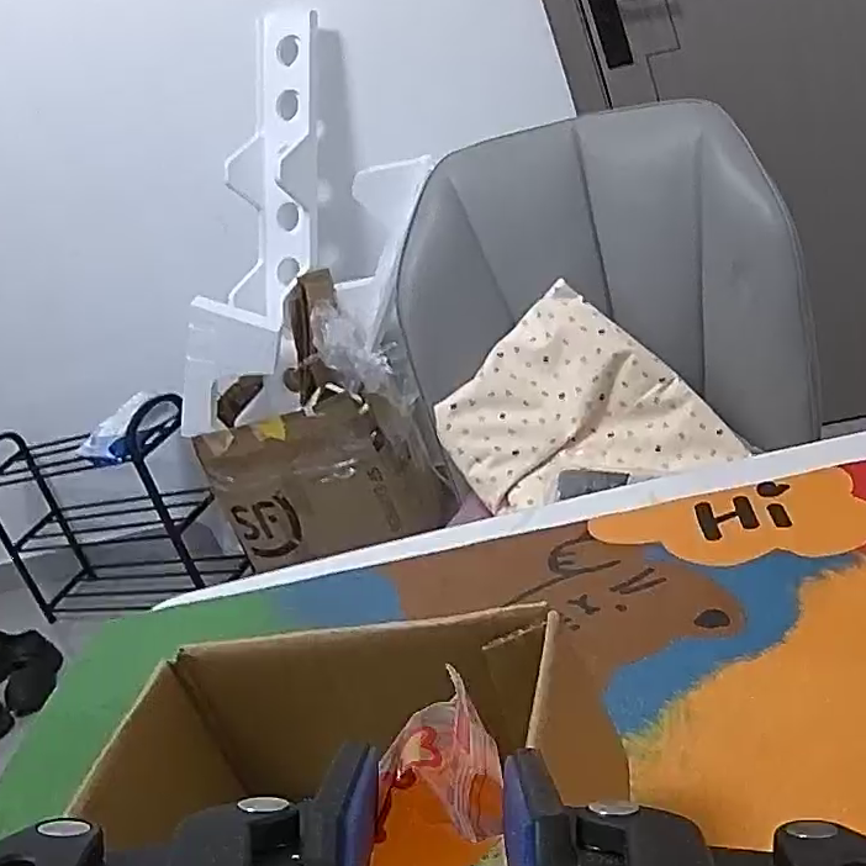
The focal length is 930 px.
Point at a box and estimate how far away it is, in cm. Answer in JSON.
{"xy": [300, 484], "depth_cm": 187.3}
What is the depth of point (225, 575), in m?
2.176
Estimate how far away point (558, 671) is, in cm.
27.3
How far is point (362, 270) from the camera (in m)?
1.894
